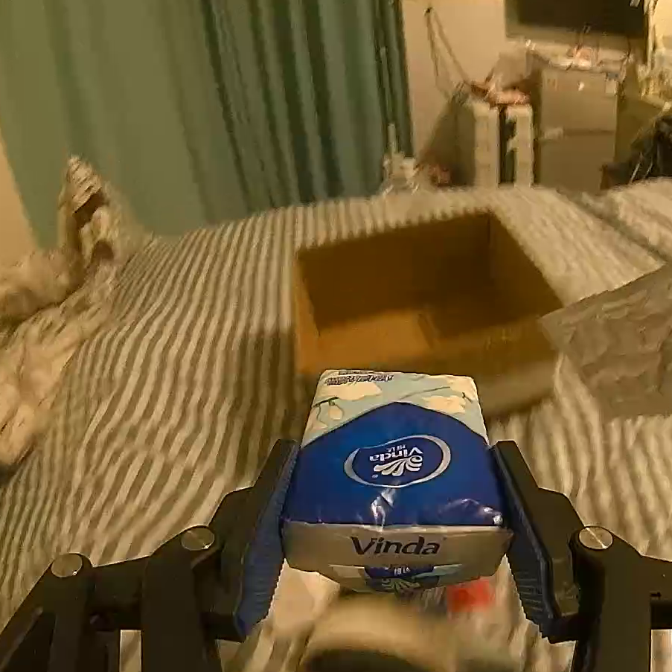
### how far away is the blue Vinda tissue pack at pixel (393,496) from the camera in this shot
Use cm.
9.0 centimetres

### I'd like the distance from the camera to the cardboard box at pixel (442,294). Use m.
0.529 metres

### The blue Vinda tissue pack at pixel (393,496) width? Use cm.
4.5 centimetres

